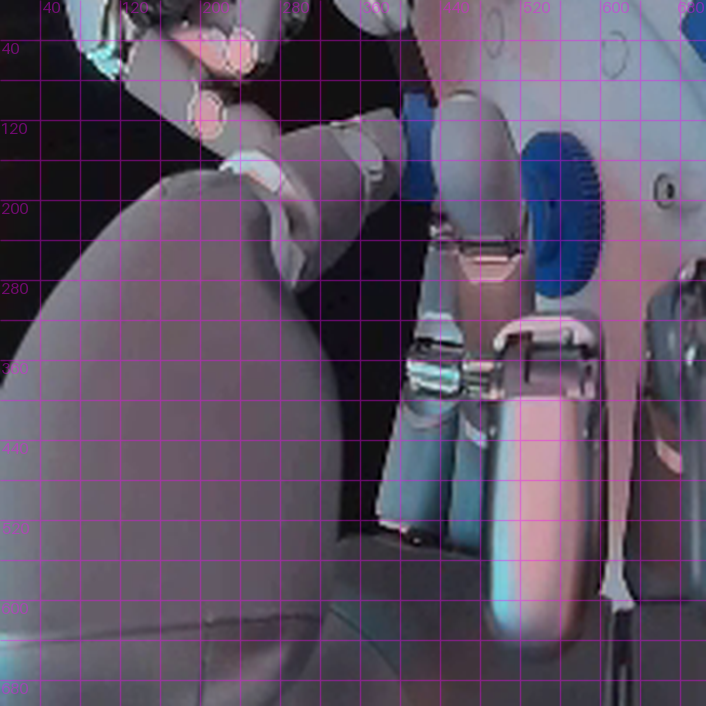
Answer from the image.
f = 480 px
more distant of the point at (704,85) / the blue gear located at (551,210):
the blue gear located at (551,210)
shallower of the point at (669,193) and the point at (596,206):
the point at (669,193)
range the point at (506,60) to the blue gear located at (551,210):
92 mm
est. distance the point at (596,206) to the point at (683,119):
51 mm
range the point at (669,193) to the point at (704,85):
29 mm
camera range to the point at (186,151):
750 mm
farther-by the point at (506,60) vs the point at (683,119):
105 mm
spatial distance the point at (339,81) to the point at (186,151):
311 mm
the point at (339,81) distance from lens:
841 mm
